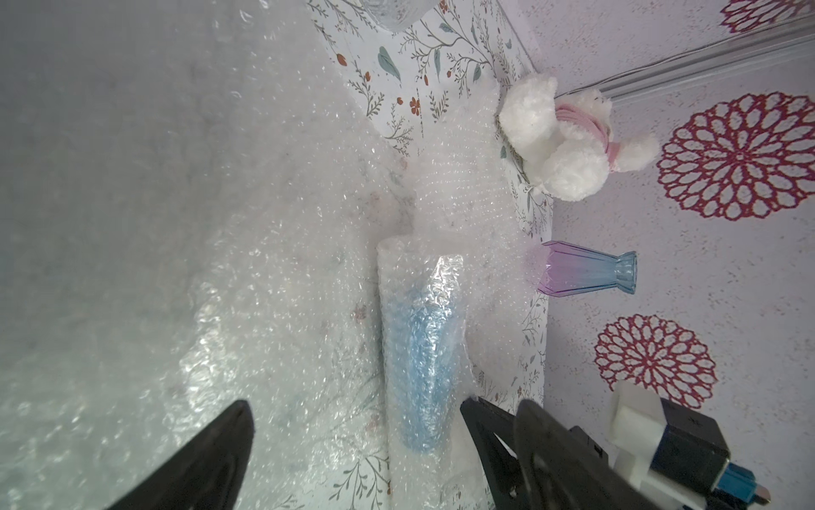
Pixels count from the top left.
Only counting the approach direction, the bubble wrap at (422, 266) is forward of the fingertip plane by 124 millimetres.
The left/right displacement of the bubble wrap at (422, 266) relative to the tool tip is 26 millimetres to the right.
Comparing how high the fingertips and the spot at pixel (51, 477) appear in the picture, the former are higher.
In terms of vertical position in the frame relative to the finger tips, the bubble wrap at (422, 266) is further up.
